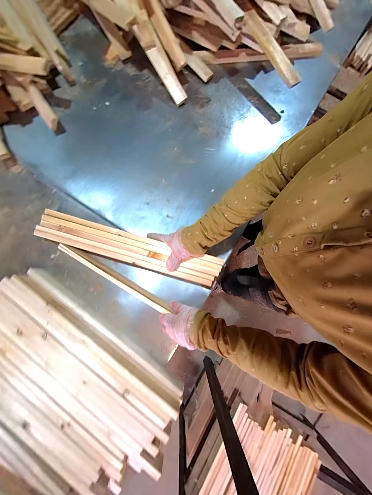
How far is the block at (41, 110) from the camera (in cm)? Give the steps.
Endpoints: (27, 86), (57, 128)
Real size ≈ 15.5 cm
Size in pixels = sqrt((57 - 27)^2 + (128 - 86)^2) = 52 px
Focal length ≈ 170 px
Distance = focal length * real size / size in pixels = 170 * 15.5 / 52 = 50.7 cm
